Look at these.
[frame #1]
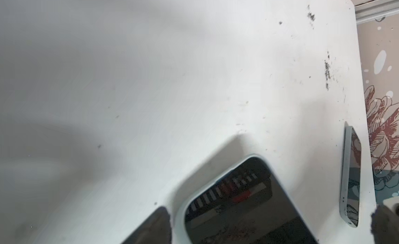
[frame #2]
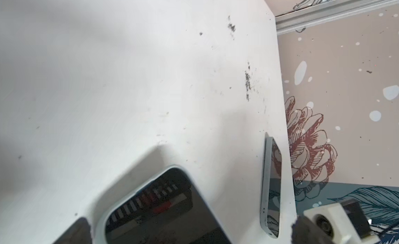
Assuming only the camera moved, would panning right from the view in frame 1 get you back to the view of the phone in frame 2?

yes

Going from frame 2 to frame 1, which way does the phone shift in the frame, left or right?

right

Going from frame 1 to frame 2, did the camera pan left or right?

right

